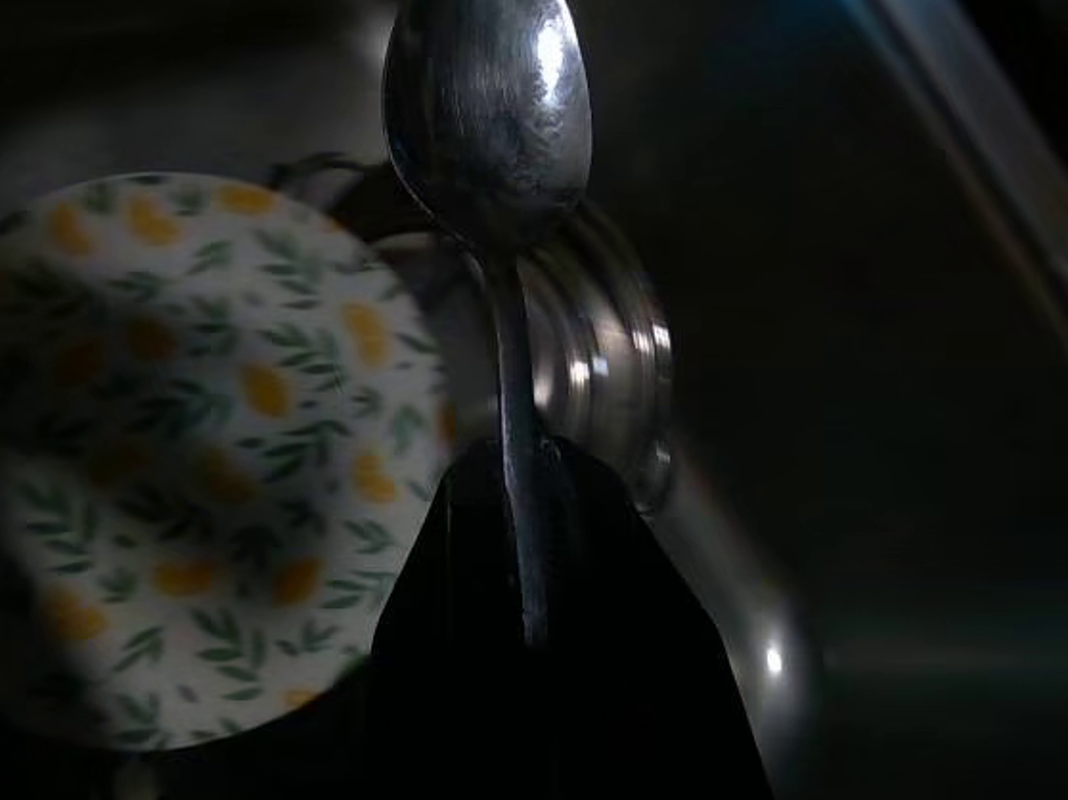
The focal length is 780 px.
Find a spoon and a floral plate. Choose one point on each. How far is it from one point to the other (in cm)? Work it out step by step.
Spoon: at (487, 113), depth ~ 12.3 cm
Floral plate: at (155, 410), depth ~ 25.6 cm
Gap in the image plane ~ 11.7 cm
Depth gap = 25.6 - 12.3 = 13.3 cm
Total distance = sqrt(gap in the image plane**2 + depth gap**2) = sqrt(11.7**2 + 13.3**2) = 17.7 cm
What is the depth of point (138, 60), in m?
0.33
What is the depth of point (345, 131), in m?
0.38
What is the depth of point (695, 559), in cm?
36.7
